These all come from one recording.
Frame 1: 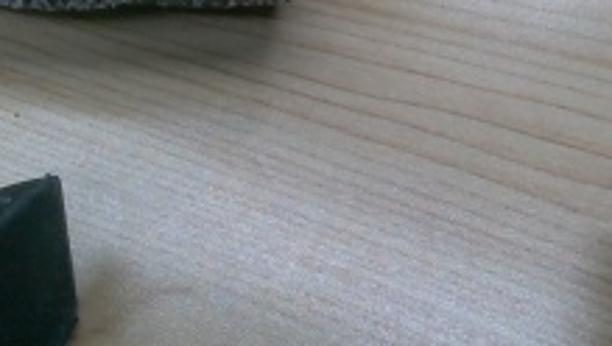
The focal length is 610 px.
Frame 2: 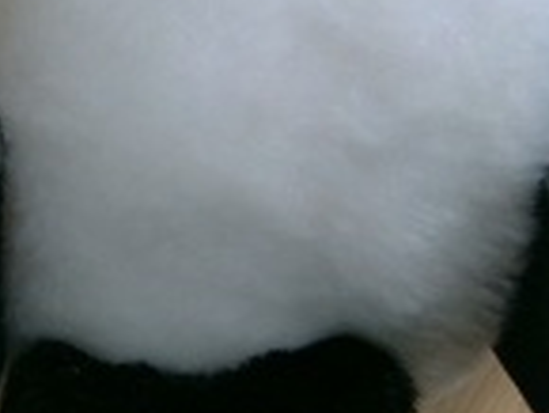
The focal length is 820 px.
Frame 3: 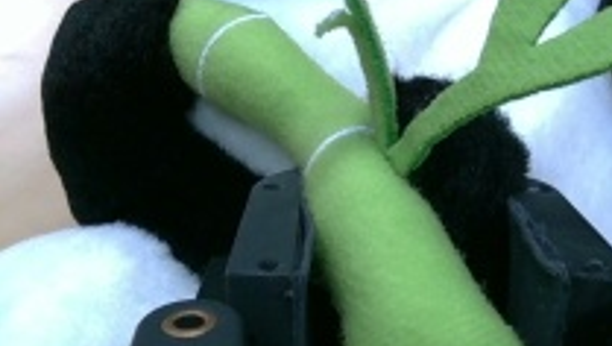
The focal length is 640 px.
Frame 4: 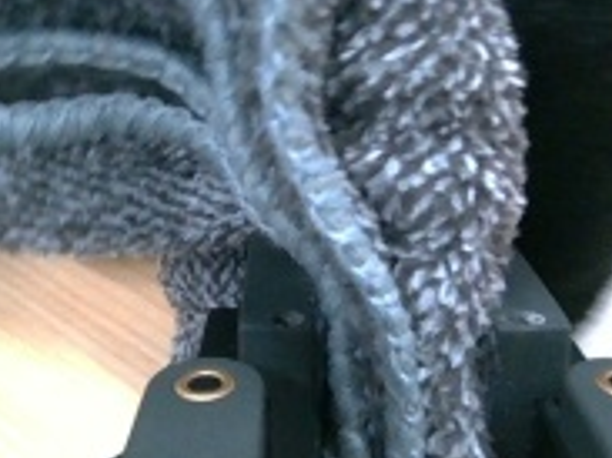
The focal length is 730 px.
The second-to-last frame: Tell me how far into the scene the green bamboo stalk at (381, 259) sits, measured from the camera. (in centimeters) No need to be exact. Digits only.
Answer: 8
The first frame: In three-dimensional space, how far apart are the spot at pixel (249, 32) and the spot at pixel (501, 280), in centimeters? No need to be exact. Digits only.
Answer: 7
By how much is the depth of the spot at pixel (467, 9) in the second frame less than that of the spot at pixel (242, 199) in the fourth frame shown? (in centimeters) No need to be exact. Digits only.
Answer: 2
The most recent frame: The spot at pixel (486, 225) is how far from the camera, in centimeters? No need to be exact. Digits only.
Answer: 8
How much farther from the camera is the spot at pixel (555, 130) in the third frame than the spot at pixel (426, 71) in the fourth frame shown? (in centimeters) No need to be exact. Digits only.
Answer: 4
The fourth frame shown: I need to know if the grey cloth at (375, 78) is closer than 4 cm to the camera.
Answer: no
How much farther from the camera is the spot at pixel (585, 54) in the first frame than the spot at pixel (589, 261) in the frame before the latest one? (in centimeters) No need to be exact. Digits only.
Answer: 4
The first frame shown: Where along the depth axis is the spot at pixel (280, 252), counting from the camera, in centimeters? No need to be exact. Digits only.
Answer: 10
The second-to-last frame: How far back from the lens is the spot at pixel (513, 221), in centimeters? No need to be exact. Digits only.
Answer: 10
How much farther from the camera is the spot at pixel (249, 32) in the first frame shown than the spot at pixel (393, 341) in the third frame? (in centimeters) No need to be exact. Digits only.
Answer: 4
